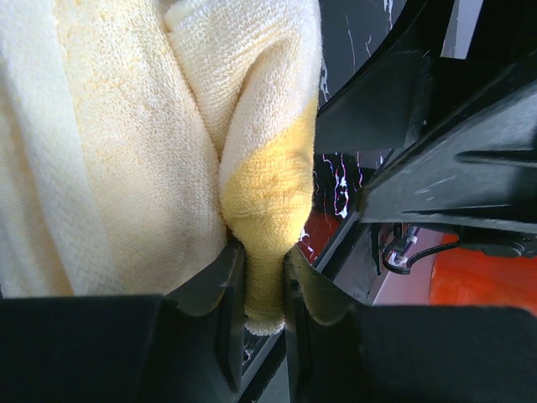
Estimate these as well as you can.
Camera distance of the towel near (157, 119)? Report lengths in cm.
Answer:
11.5
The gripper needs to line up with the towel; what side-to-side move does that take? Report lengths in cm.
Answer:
left 3.8
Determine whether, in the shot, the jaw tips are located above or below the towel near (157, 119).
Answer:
below
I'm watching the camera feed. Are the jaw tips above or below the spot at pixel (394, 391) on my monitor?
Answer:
above
